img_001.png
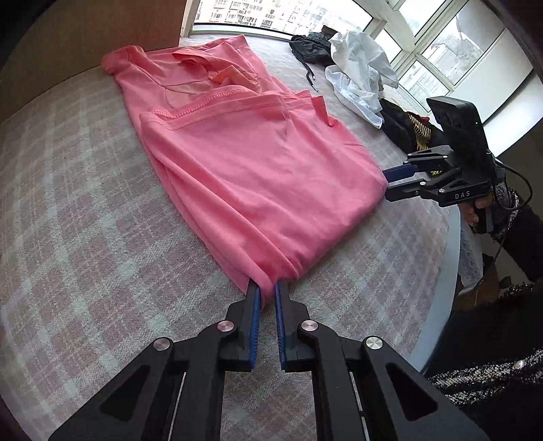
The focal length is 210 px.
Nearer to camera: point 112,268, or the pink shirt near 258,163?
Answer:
Point 112,268.
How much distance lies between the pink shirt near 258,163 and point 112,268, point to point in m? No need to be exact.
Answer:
0.13 m.
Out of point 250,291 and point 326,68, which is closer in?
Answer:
Point 250,291.
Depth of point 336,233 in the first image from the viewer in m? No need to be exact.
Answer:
0.15 m.
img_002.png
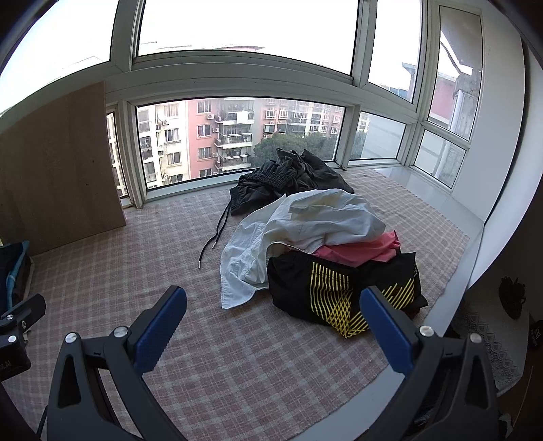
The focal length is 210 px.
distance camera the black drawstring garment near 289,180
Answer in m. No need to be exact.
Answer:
0.63 m.
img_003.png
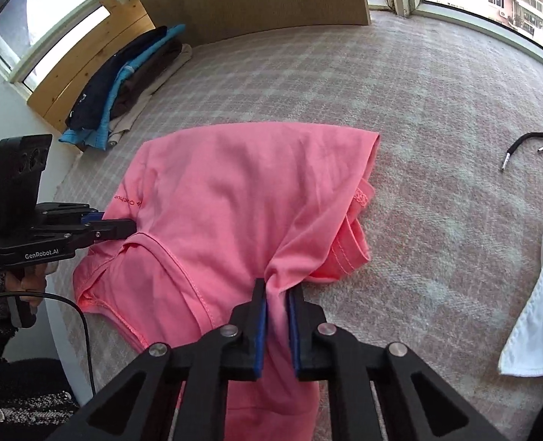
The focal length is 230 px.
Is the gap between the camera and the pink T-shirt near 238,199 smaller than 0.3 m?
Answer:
Yep.
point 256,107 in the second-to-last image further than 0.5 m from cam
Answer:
Yep.
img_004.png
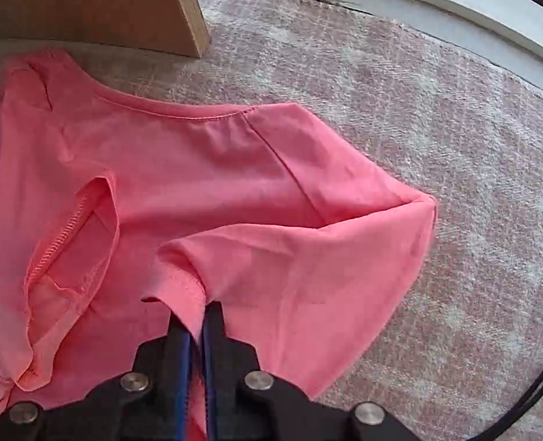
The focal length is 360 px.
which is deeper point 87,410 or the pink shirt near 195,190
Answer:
The pink shirt near 195,190.
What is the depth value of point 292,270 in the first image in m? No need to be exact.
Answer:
0.12 m.
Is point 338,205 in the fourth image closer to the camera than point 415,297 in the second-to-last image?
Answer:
Nope.
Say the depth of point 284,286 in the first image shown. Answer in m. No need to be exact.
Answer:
0.11 m.
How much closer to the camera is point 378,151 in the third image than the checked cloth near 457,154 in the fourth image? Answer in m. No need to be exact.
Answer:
0.04 m.
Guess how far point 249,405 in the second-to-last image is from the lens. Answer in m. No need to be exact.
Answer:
0.10 m.
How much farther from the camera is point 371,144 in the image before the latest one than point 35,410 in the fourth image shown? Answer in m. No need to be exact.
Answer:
0.06 m.
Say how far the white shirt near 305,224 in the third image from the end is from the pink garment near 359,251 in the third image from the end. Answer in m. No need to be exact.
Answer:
0.12 m.
